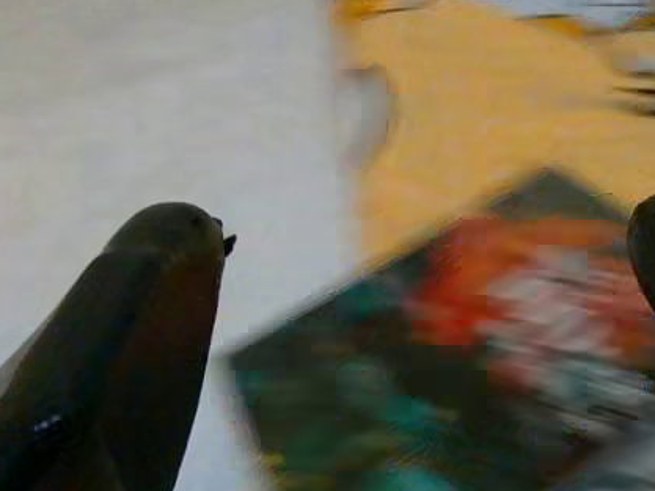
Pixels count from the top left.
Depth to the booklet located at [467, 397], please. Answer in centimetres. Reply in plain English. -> The estimated depth of the booklet located at [467, 397] from the camera is 25 cm.
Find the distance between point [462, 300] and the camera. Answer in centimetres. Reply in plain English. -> Along the camera's viewing axis, point [462, 300] is 28 cm out.
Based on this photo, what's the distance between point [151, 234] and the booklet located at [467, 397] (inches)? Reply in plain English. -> Point [151, 234] and the booklet located at [467, 397] sit about 7 in from each other.
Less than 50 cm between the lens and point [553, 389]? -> yes
